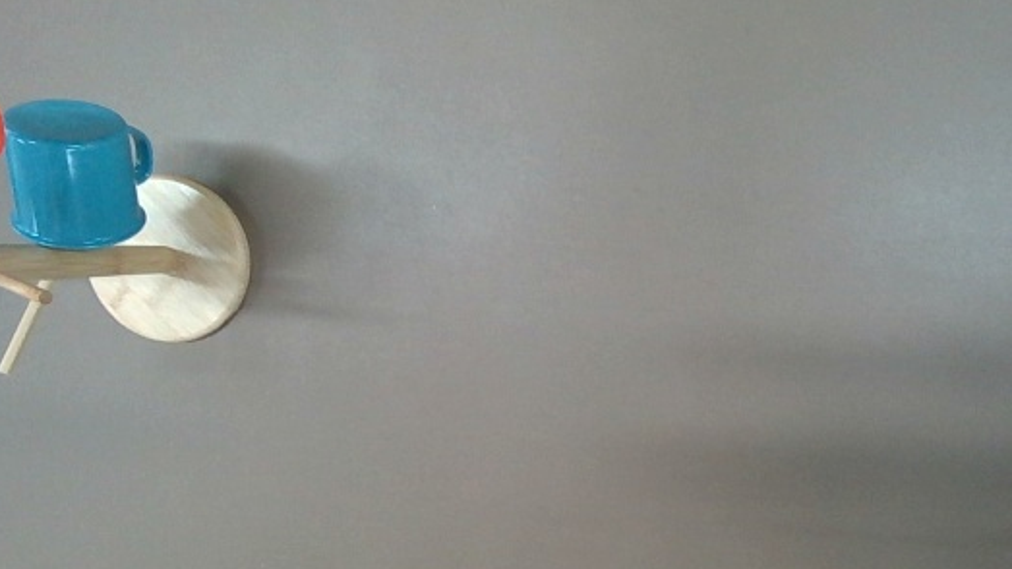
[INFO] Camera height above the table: 23 inches
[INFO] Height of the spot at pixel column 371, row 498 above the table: 0 inches
